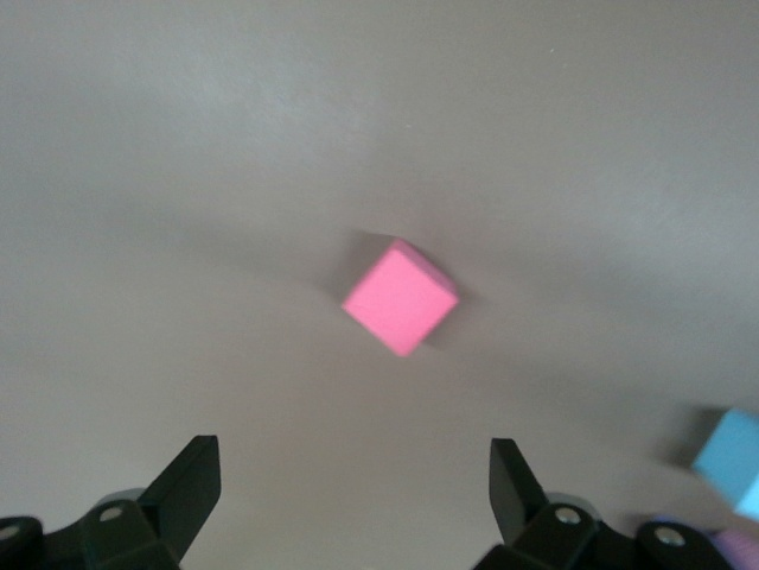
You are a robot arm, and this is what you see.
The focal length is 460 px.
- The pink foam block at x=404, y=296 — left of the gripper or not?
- No.
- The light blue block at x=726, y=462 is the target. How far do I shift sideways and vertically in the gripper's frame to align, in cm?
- Right: 29.4 centimetres, down: 9.9 centimetres.
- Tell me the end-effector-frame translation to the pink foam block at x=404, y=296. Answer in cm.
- Right: 2.6 centimetres, up: 4.3 centimetres, forward: 17.5 centimetres.
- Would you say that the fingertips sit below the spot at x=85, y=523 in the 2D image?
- No.
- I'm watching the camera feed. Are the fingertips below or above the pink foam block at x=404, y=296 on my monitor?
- Below.
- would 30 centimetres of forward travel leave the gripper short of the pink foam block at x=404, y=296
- No.
